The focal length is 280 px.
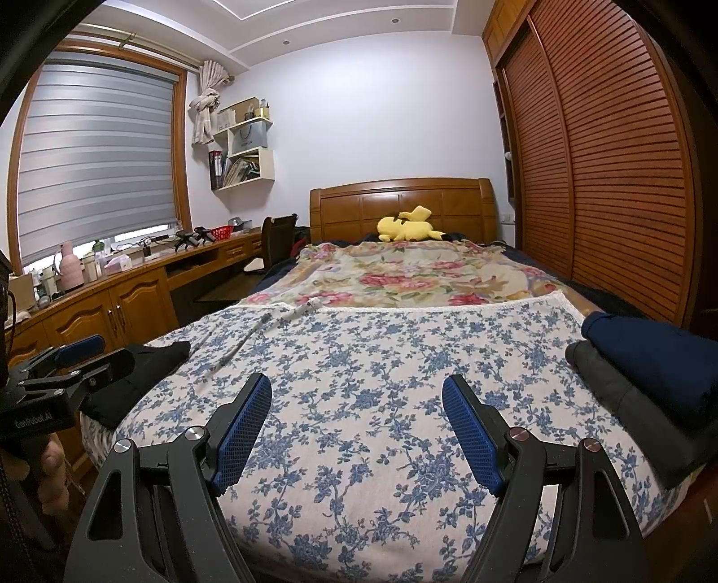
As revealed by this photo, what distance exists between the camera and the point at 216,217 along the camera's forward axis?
225.6 cm

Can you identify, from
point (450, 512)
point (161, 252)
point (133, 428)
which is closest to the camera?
point (450, 512)

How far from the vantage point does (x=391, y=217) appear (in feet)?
6.26

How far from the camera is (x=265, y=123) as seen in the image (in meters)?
1.95

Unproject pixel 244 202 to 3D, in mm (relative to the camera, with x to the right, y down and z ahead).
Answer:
(-958, -880, 2184)

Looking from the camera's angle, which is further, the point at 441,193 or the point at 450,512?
the point at 441,193

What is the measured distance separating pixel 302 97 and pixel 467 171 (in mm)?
1465

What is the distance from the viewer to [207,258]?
1.85m

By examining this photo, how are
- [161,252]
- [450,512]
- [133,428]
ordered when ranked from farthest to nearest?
[161,252] → [133,428] → [450,512]

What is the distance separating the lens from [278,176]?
207.5 cm

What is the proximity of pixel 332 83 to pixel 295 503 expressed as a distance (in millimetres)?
2537

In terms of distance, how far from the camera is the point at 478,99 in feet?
5.33

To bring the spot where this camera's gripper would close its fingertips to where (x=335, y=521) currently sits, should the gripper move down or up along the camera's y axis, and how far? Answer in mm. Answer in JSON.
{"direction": "down", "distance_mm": 180}

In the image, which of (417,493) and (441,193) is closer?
(417,493)

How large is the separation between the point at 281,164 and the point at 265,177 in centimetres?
16.3

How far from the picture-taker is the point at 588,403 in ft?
0.96

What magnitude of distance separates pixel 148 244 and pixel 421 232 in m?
1.96

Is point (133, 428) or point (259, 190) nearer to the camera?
point (133, 428)

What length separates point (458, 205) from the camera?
1.90 metres

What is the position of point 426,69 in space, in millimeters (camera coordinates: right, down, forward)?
(559, -1874, 1612)

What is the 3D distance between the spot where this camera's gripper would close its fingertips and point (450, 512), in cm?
21.3

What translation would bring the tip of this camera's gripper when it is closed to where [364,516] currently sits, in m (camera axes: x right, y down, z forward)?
(0.007, 0.175, 0.099)

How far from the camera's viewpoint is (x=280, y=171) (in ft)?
6.75

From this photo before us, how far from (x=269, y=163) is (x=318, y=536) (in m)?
2.40

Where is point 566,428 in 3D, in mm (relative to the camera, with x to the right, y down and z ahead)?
(276, 161, 270)

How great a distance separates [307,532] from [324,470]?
88 mm

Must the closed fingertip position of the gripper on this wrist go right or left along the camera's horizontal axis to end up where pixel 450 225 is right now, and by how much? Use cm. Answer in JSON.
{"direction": "right", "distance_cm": 68.0}
